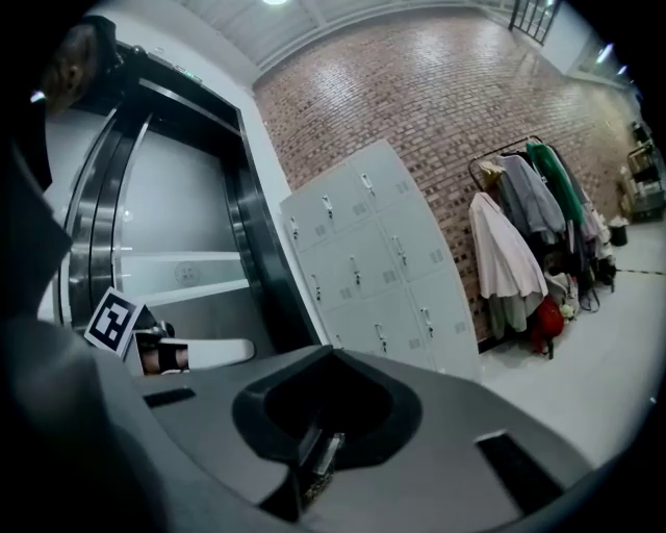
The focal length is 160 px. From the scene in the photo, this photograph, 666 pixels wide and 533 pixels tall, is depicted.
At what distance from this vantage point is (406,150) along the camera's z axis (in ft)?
3.774

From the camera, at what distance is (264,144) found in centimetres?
155.1

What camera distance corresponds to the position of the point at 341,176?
3.128 ft

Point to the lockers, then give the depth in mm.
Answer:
[375,260], 906 mm

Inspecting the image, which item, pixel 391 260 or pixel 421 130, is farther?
pixel 421 130

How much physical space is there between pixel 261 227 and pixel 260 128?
5.989 ft

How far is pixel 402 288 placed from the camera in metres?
0.857

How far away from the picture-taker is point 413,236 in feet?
2.693

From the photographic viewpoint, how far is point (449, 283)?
29.93 inches

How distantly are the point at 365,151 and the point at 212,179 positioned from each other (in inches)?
44.15

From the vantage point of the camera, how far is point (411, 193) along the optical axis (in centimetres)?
80.9

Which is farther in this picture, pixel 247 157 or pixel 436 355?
pixel 247 157

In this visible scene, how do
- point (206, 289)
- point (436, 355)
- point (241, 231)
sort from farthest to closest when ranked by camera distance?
point (241, 231)
point (436, 355)
point (206, 289)

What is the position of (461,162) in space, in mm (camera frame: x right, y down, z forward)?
(1103, -874, 985)

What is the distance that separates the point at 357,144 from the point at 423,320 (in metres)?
1.604

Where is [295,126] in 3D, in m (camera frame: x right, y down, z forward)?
(-0.476, -1.718, 1.555)

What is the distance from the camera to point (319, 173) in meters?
1.459

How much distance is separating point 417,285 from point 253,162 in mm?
1491
